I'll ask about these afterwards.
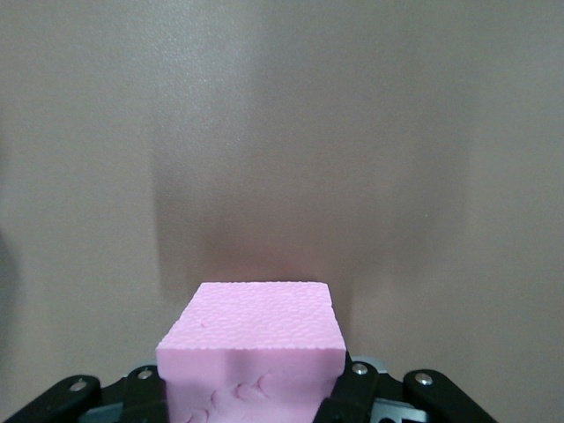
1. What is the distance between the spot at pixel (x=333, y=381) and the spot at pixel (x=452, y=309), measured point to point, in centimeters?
9.5 centimetres.
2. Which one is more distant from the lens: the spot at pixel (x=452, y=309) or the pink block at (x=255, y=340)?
The spot at pixel (x=452, y=309).
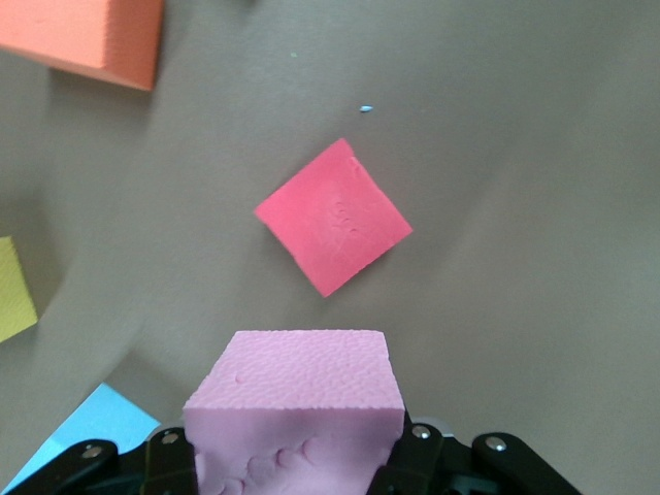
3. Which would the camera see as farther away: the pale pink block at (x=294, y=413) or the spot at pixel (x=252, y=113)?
The spot at pixel (x=252, y=113).
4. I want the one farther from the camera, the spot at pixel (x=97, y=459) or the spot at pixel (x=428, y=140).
The spot at pixel (x=428, y=140).
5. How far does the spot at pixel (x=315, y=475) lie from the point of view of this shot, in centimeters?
10.5 centimetres.
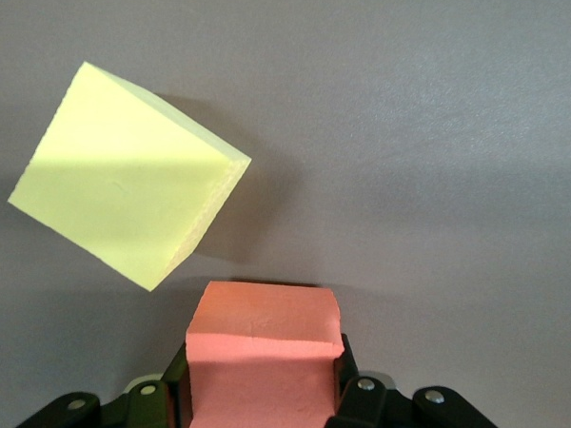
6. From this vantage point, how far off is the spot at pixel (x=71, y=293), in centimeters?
20.4 centimetres.
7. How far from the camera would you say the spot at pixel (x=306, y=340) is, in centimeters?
13.0 centimetres.
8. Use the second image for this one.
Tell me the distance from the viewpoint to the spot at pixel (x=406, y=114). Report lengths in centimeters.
25.5 centimetres.
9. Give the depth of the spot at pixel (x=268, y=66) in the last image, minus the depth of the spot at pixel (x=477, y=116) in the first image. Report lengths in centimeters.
2.9 centimetres.
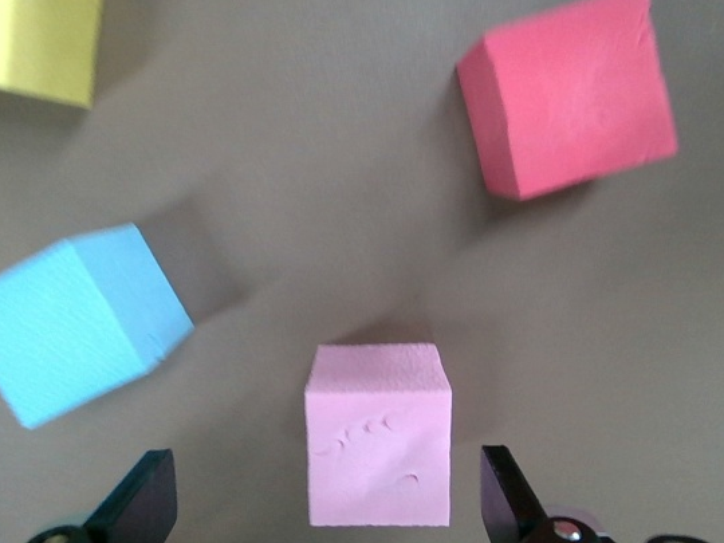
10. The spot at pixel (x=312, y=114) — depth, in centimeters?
24.5 centimetres.
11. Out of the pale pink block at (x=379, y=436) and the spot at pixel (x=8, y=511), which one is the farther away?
The spot at pixel (x=8, y=511).
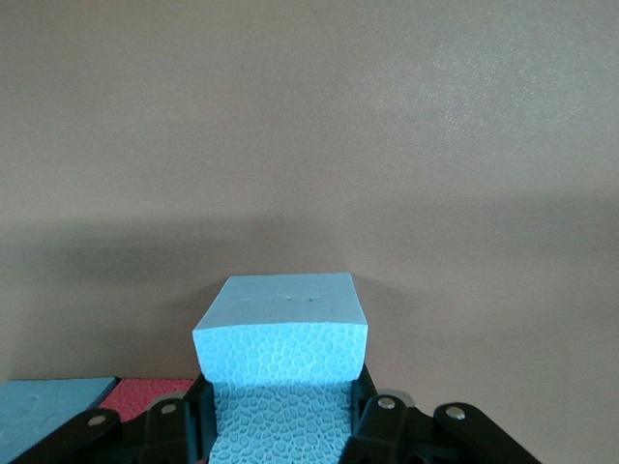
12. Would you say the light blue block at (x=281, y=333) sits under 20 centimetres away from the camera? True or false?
True.
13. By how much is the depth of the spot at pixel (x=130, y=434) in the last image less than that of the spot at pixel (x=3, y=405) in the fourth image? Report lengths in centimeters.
16.7 centimetres.
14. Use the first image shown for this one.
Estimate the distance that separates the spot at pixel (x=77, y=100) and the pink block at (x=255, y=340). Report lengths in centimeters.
12.9 centimetres.
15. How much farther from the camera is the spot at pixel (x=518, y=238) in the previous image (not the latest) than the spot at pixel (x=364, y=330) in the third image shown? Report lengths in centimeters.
5.2 centimetres.
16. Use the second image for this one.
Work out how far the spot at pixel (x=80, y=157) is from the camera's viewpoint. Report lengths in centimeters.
24.9 centimetres.
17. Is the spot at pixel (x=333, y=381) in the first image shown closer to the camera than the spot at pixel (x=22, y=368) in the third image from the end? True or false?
True.
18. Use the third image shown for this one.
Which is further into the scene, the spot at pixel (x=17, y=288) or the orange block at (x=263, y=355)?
The spot at pixel (x=17, y=288).
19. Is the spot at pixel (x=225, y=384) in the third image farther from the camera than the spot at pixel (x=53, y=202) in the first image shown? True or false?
False.
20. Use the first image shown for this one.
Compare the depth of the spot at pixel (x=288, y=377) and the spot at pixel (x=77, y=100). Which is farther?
The spot at pixel (x=77, y=100).
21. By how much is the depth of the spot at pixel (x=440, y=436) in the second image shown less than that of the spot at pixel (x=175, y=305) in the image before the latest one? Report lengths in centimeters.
14.8 centimetres.
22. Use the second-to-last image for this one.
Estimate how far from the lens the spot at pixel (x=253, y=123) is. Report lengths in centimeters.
24.7 centimetres.
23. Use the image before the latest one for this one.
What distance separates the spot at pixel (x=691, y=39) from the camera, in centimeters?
23.5 centimetres.
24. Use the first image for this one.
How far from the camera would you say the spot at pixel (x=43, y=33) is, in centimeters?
14.5 centimetres.
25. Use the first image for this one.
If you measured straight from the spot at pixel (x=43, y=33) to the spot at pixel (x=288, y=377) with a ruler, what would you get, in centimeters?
17.0 centimetres.
